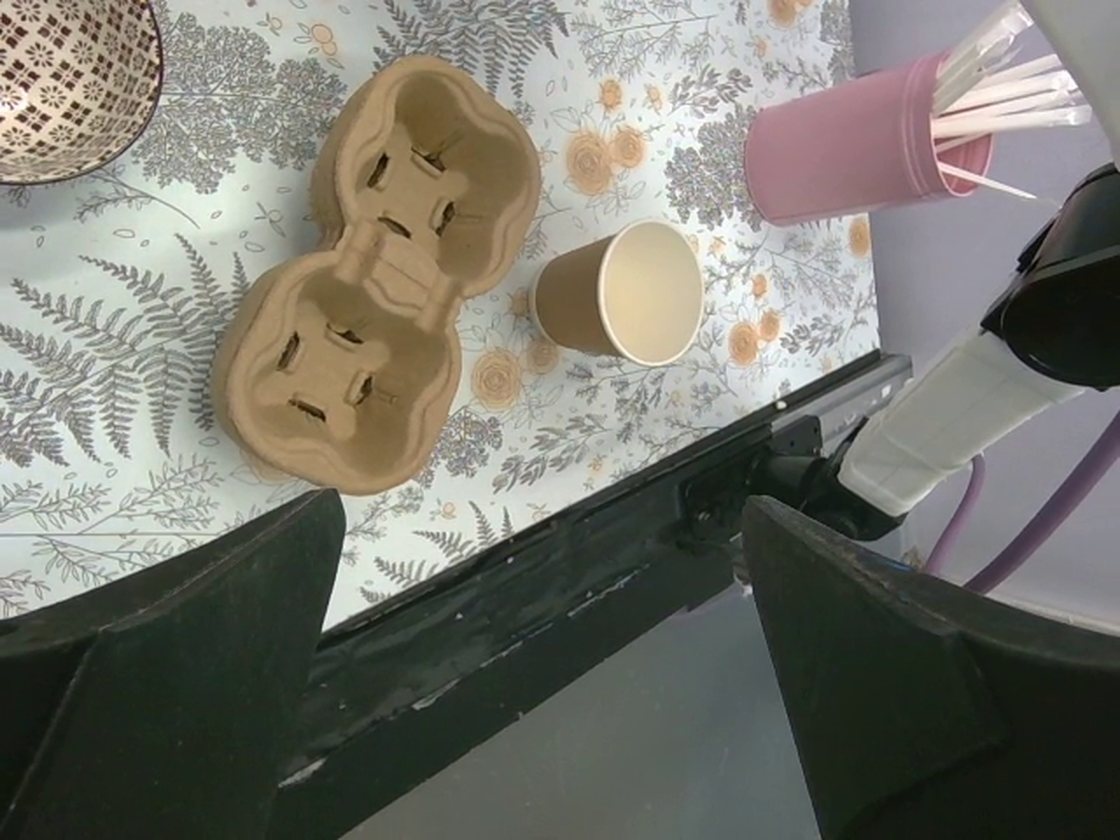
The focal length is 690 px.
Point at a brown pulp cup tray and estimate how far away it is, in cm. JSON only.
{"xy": [340, 363], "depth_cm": 36.2}
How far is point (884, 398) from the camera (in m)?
0.772
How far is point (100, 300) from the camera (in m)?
0.325
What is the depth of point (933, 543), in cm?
83.6
